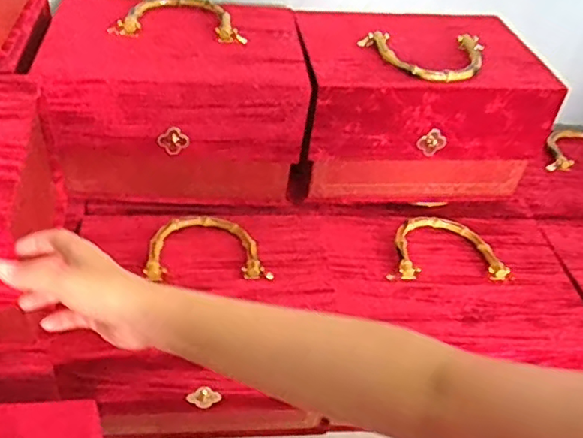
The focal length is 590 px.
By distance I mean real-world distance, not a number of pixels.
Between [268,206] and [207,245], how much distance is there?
0.101m

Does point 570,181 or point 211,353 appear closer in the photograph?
point 211,353

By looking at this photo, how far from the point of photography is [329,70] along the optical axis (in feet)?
2.279

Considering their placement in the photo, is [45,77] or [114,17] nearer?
[45,77]

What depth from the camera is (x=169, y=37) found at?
691mm

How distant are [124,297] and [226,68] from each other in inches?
13.57

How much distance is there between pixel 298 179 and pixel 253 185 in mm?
102

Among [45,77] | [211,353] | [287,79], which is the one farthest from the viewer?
[287,79]

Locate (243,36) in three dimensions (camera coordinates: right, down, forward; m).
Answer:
(-0.058, -0.221, 0.708)

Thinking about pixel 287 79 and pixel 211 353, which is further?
pixel 287 79

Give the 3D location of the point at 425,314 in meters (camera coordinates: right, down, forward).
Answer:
(0.150, 0.107, 0.677)

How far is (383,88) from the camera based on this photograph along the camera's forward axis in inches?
26.87

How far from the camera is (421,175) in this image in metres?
0.773

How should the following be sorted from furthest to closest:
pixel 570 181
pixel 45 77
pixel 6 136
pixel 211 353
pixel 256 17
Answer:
pixel 570 181, pixel 256 17, pixel 45 77, pixel 6 136, pixel 211 353

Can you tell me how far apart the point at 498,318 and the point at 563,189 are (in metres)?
0.302

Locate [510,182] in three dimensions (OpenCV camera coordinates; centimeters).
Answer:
(29.4, -4.9, 81.4)

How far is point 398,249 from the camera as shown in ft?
2.396

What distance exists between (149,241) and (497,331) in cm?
40.8

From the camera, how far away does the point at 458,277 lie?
28.54 inches

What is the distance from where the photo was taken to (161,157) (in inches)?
27.02

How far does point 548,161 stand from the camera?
3.035 feet

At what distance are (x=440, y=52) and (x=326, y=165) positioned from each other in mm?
212

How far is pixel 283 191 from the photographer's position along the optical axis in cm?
74.6
